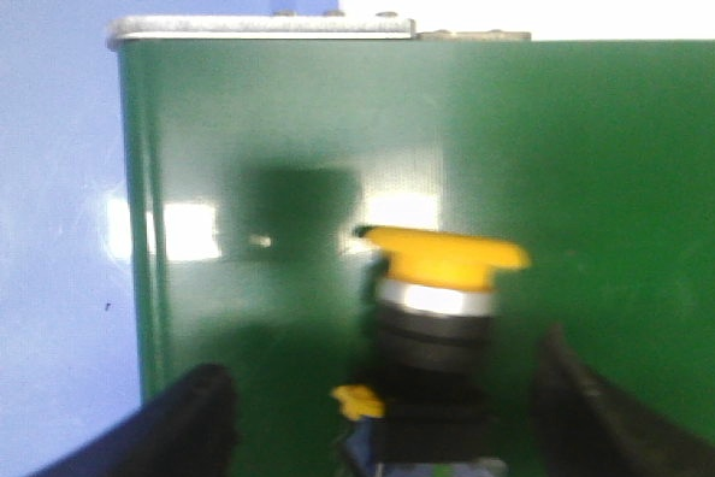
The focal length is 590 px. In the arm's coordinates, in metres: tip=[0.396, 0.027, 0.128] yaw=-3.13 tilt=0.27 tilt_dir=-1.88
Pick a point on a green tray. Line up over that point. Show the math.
Green tray: pixel (616, 157)
Spot straight below the gripper: (375, 405)
Gap right in the picture ≈ 0.062 m
Gap up in the picture ≈ 0.058 m
Picture right, in the arm's axes = (cos(yaw), sin(yaw)) = (cos(-3.13), sin(-3.13)) = (-1.000, -0.012)
Picture up, in the arm's axes = (-sin(yaw), cos(yaw)) = (0.012, -1.000)
Move = gap right * picture right + gap up * picture up = 0.062 * (-1.000, -0.012) + 0.058 * (0.012, -1.000) = (-0.061, -0.059) m
Target = tip + move = (0.396, 0.027) + (-0.061, -0.059) = (0.335, -0.032) m
Distance to move = sqrt((-0.061)^2 + (-0.059)^2) = 0.085 m
Lined up to begin with (within 0.02 m)? 0.085 >= 0.02, so no
